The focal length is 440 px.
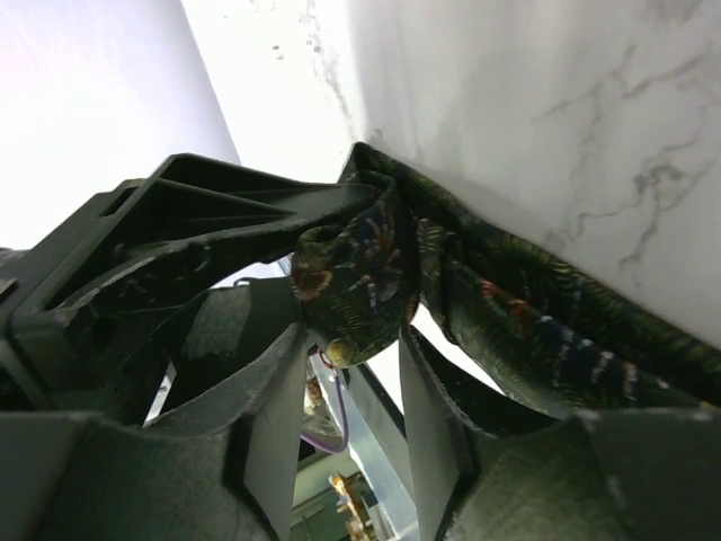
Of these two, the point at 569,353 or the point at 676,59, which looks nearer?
the point at 676,59

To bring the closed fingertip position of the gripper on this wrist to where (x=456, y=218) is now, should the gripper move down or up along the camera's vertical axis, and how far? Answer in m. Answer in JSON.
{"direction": "up", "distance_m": 0.037}

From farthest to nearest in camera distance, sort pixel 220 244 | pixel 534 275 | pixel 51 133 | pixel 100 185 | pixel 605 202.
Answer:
pixel 100 185 → pixel 51 133 → pixel 220 244 → pixel 534 275 → pixel 605 202

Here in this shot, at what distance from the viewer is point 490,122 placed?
0.353ft

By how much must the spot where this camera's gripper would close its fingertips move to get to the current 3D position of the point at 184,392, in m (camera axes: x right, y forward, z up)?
(-0.060, 0.006, -0.022)

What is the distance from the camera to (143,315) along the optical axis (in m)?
0.114

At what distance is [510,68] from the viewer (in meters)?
0.094

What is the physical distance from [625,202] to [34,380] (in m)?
0.129

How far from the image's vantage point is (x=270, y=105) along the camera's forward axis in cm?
32.7

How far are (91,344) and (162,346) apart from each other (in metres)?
0.059

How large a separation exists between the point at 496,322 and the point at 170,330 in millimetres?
117

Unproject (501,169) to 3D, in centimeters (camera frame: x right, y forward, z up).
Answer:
(3.6, 11.1, 2.6)

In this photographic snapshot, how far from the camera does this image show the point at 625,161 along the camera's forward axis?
0.078 meters

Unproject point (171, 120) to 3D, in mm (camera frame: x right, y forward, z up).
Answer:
(-284, 668, 231)

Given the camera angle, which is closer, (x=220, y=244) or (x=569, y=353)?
(x=569, y=353)

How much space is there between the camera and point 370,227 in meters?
0.147

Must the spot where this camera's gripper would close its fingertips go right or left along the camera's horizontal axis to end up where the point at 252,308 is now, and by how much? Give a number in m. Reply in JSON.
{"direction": "left", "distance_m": 0.042}

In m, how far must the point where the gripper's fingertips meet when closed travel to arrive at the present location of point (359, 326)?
0.004

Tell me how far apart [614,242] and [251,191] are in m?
0.133

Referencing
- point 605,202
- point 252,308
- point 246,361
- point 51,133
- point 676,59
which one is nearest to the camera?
point 676,59

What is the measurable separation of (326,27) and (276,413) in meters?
0.153

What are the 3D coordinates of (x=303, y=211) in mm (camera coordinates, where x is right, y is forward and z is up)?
(-20, 162, 22)

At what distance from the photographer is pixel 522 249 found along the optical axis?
112 mm

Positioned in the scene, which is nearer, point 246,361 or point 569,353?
point 569,353

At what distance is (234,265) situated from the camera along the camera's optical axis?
139 mm

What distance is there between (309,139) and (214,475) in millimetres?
240

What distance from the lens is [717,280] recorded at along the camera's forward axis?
71 mm
